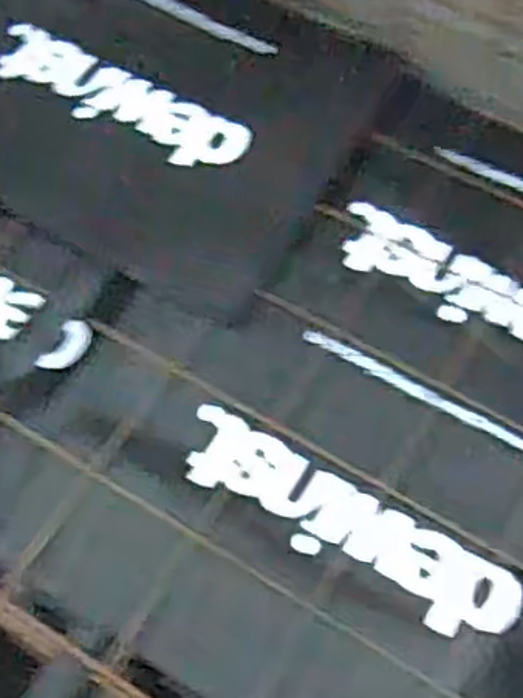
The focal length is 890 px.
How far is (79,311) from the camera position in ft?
2.667

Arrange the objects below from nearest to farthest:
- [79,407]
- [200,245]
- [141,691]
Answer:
1. [141,691]
2. [79,407]
3. [200,245]

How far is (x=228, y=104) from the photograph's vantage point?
0.914 metres

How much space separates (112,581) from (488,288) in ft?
1.402

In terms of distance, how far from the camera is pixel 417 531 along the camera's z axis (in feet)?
2.332

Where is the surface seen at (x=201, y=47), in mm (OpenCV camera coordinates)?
(-64, -326, 957)

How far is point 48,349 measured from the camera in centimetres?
78.9

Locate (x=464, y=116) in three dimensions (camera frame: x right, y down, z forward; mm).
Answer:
(201, -230, 879)

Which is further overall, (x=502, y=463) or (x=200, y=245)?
(x=200, y=245)

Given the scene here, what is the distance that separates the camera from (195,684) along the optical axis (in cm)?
66.7

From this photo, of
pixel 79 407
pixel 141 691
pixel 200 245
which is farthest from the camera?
pixel 200 245

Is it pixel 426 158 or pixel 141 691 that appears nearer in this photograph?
pixel 141 691

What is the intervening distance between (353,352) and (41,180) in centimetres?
36.1

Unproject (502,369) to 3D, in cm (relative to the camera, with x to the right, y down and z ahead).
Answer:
(21.4, 1.8, 79.2)

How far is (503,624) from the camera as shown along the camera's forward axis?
66.9 centimetres

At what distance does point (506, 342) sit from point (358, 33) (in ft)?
1.194

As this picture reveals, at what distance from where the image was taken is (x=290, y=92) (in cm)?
90.8

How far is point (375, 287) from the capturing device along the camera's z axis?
0.830 meters

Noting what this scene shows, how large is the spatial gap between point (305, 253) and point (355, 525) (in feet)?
0.868

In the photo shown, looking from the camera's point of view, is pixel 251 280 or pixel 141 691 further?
pixel 251 280

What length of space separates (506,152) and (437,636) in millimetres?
470

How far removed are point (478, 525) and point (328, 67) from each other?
0.488 metres

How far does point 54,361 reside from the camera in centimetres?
77.9
